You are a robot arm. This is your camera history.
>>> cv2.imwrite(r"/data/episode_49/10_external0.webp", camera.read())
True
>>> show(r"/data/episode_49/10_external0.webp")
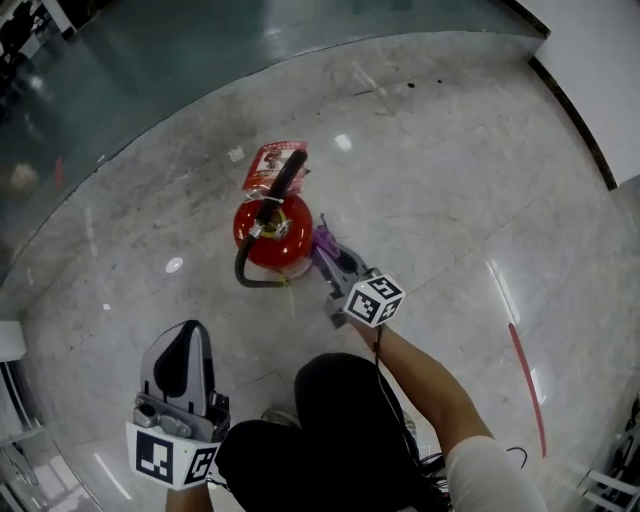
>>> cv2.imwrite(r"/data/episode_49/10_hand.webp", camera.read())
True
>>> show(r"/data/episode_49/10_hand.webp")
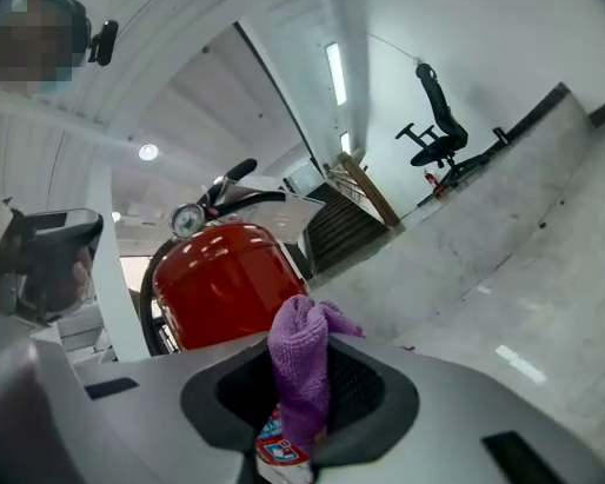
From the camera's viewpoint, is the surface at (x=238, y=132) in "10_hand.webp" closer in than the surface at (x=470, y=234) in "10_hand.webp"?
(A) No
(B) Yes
A
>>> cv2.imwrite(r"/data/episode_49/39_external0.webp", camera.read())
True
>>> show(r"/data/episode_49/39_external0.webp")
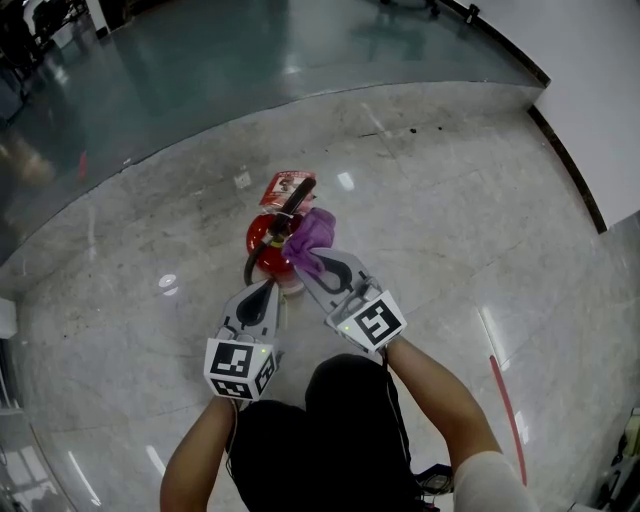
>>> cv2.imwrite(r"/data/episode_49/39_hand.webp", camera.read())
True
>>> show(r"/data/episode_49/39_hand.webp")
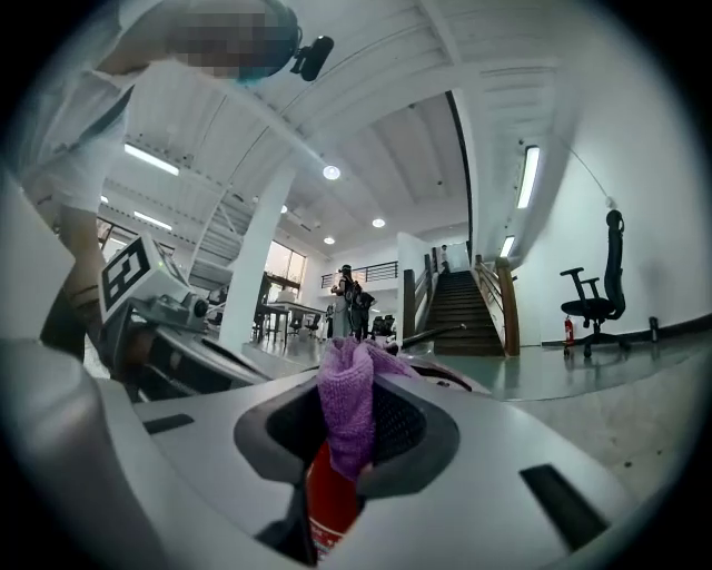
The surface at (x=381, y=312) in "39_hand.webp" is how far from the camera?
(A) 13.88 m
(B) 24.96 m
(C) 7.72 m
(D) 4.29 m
C
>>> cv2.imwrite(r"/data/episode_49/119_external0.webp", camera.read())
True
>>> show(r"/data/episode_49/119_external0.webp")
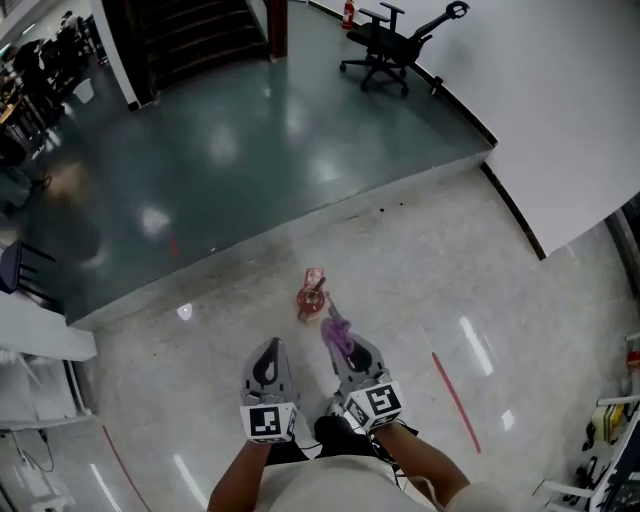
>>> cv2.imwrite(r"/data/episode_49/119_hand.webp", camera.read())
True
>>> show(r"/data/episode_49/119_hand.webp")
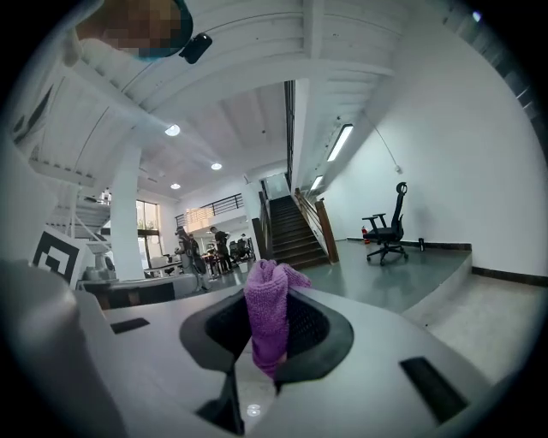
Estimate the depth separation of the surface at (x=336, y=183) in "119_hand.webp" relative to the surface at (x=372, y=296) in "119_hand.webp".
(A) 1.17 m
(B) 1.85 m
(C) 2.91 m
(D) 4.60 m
C
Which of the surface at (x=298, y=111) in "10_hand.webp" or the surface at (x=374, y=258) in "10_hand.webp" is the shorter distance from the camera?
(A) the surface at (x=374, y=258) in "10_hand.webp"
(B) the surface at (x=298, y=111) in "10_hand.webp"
A
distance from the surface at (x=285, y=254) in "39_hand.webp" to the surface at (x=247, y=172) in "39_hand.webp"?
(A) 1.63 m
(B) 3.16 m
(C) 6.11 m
C
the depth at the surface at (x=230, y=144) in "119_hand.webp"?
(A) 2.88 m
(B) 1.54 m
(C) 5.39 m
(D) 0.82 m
C
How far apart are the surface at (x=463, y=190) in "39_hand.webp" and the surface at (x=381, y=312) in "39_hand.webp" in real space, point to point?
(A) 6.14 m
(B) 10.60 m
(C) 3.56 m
A
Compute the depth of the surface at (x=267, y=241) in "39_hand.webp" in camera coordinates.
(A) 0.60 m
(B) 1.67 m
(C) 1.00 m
B
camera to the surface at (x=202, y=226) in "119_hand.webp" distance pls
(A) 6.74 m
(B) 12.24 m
A
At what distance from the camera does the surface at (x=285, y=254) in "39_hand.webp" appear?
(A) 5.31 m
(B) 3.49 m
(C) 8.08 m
C
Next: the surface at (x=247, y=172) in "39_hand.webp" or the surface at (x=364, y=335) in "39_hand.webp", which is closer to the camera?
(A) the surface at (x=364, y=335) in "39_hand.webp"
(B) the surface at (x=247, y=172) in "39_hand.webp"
B
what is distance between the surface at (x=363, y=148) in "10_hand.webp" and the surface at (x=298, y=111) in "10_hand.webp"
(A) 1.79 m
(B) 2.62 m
B
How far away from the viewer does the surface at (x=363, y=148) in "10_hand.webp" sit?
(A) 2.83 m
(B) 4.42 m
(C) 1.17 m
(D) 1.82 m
B
